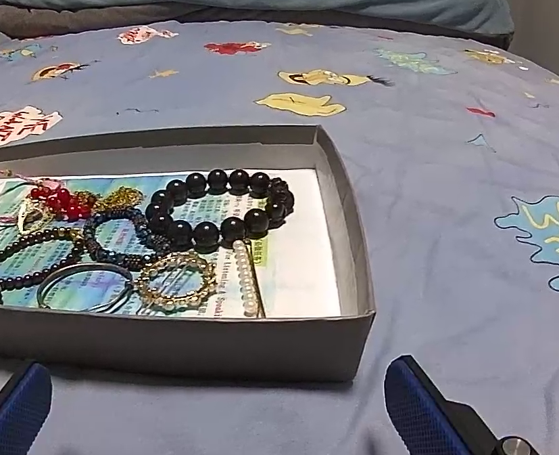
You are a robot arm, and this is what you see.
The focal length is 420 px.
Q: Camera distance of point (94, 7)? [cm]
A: Roughly 102.5 cm.
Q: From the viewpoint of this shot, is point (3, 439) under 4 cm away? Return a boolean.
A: false
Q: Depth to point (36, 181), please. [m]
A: Close to 0.299 m.
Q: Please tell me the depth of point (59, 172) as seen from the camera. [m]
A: About 0.301 m from the camera.
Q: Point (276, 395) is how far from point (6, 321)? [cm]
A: Just about 10.8 cm.
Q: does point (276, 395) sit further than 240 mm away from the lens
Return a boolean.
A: false
